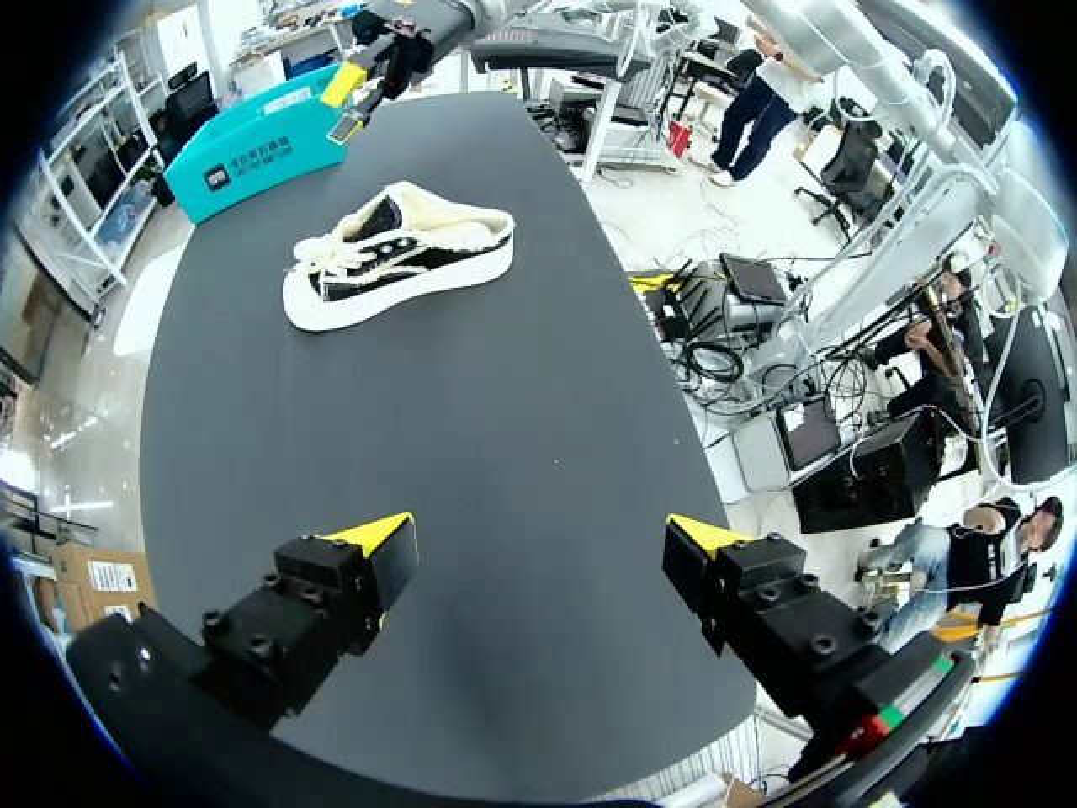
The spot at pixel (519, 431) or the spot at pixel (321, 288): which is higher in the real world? The spot at pixel (321, 288)
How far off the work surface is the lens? 309 millimeters
